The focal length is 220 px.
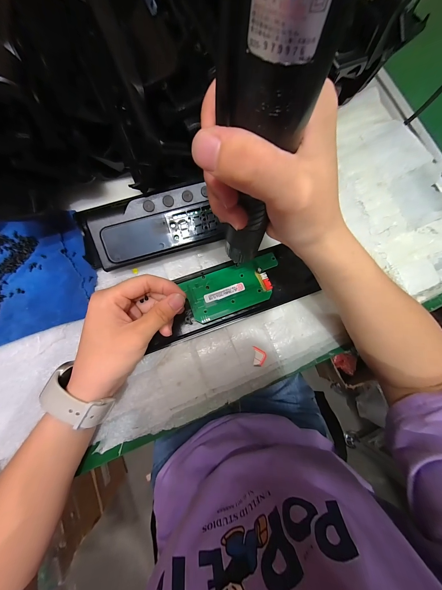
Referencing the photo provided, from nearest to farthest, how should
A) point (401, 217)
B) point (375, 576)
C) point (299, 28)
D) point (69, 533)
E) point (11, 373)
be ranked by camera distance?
point (299, 28)
point (375, 576)
point (11, 373)
point (401, 217)
point (69, 533)

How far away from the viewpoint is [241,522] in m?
0.219

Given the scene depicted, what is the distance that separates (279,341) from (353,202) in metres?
0.218

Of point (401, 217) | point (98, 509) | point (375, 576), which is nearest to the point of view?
point (375, 576)

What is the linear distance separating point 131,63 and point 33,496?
35.8cm

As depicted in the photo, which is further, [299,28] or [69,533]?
[69,533]

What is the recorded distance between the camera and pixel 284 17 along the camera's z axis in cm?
6.1

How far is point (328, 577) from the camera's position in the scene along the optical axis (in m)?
0.156

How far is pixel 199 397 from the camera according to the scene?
0.834 feet

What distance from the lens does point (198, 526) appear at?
0.223 metres

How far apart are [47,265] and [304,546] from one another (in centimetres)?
36.6

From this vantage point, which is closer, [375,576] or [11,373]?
[375,576]

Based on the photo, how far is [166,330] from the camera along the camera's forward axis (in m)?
0.220

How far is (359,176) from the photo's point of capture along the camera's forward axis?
313mm

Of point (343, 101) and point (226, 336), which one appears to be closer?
point (226, 336)

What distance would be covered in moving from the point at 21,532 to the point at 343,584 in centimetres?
24.4

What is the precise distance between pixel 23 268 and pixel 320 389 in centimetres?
116.2

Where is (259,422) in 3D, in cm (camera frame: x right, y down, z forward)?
(6.2, 20.5, 36.0)

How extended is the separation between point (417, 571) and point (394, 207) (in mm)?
355

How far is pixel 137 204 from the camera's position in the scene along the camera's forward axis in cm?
24.3

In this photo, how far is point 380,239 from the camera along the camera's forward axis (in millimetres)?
298

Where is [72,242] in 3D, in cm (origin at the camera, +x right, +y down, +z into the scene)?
(-17.9, -6.3, 27.1)

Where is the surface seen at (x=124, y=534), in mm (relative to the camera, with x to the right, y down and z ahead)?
(-371, 924, 864)
